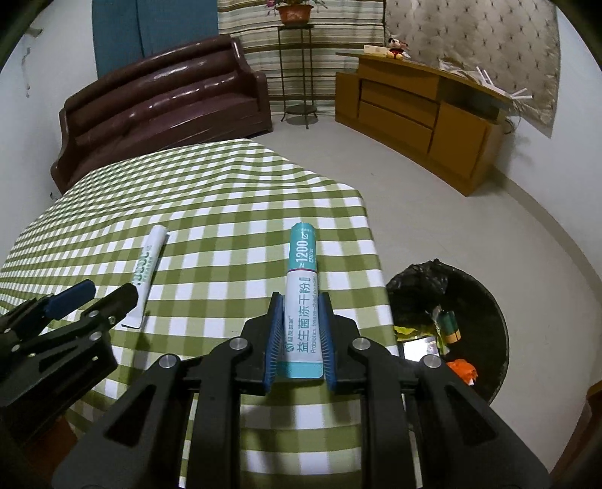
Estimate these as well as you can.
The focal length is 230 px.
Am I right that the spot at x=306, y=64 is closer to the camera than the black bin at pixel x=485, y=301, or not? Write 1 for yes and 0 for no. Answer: 0
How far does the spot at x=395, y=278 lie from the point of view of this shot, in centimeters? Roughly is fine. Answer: Roughly 27 cm from the viewpoint.
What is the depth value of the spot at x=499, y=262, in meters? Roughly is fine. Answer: The depth is 0.80 m.
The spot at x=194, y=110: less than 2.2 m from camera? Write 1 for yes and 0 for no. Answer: 1
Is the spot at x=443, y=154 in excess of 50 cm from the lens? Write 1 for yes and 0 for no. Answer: 1
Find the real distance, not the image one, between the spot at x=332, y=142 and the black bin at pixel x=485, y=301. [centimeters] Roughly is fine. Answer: Roughly 155 cm in a straight line.
